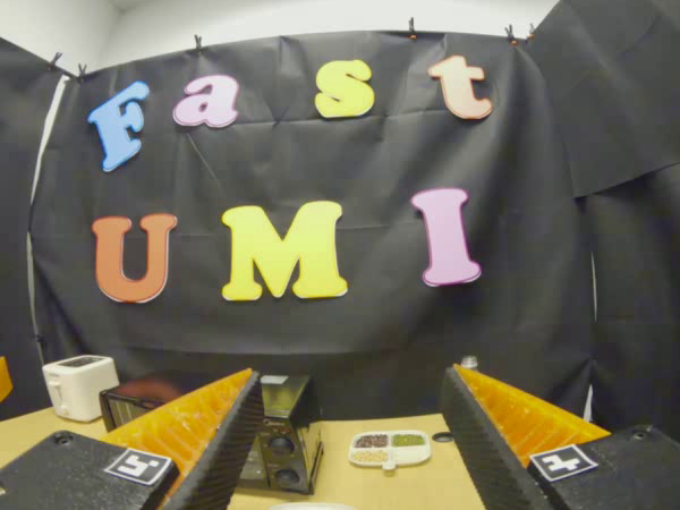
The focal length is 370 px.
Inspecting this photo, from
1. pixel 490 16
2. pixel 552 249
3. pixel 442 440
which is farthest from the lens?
pixel 490 16

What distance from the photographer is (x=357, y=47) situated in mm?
1114

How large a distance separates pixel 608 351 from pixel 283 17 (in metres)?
1.935

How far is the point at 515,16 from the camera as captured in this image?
120.3 cm

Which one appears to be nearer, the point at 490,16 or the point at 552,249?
the point at 552,249

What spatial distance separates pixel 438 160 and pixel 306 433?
2.950ft

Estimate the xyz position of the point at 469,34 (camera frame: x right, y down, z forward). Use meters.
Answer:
(0.512, -0.981, 1.120)

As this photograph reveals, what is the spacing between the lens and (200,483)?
7.2 cm

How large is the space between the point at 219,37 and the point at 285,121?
1.913 ft

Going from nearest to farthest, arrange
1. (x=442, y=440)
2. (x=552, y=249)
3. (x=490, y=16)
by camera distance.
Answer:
(x=442, y=440), (x=552, y=249), (x=490, y=16)

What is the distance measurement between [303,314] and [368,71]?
91.9 cm

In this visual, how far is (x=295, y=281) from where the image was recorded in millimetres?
987

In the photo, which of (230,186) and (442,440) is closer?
(442,440)

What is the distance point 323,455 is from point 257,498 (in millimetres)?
198

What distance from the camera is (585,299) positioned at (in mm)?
903

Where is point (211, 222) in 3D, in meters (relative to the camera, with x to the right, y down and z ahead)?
(-0.382, -0.104, 1.027)

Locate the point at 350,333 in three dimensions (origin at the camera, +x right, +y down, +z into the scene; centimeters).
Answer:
(2.8, 23.9, 94.8)

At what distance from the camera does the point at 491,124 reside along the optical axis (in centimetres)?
103.1

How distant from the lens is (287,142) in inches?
41.86

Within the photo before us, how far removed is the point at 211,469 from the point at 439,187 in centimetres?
102.8

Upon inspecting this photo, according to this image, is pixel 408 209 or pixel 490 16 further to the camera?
pixel 490 16

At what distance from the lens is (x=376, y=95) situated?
3.552 feet

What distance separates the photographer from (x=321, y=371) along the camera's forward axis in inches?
36.82
